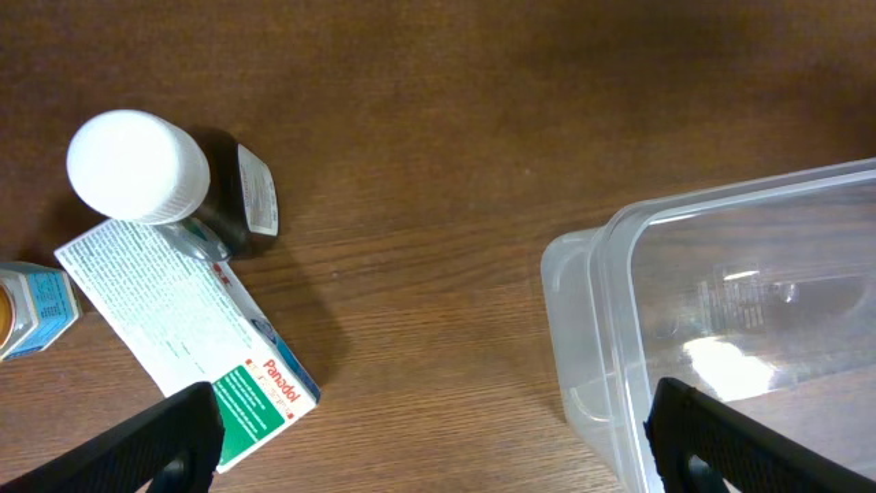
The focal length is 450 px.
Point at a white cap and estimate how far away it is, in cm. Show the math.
Pixel: (138, 169)
Opposite edges: (113, 218), (162, 120)
Size in the image = √((162 − 113)² + (218 − 120)²) = 110 px
Real size ≈ 3.0 cm
Depth = focal length × real size / size in the image = 450 × 3.0 / 110 = 12.3 cm
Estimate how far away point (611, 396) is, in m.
0.156
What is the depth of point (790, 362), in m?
0.264
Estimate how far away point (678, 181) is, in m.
0.258
